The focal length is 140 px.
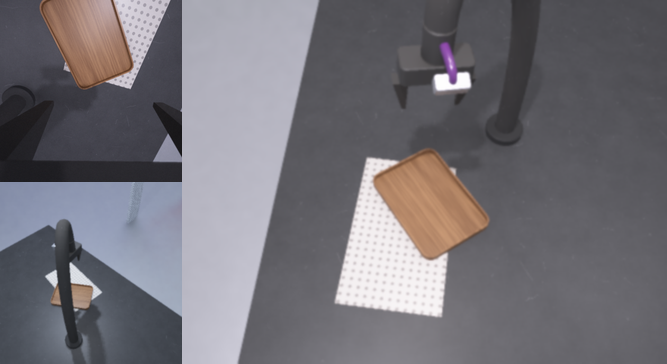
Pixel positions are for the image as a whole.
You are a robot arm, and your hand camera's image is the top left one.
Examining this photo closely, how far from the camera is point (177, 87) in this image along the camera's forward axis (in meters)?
0.426

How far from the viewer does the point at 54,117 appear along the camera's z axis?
464 mm

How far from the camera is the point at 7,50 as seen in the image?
377 mm

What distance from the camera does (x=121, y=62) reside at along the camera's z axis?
1.277ft

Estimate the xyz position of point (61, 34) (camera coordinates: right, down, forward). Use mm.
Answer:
(-74, -142, 360)

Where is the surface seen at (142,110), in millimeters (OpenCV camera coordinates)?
(169, 63, 456)

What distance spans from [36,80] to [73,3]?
0.730ft

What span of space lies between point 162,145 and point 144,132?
3.716 feet

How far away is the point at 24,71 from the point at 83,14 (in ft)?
0.721

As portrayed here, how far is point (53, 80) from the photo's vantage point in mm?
411

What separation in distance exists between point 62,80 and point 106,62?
0.453 ft

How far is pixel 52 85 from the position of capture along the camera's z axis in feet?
1.374

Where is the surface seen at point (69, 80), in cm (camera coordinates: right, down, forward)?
(-6.1, -3.0, 41.2)

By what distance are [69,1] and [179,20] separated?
27.3 cm

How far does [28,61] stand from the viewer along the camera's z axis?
39.0 centimetres

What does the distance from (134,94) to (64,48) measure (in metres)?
0.245

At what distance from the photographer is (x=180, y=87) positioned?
1.396 feet

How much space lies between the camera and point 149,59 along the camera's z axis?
0.390 meters
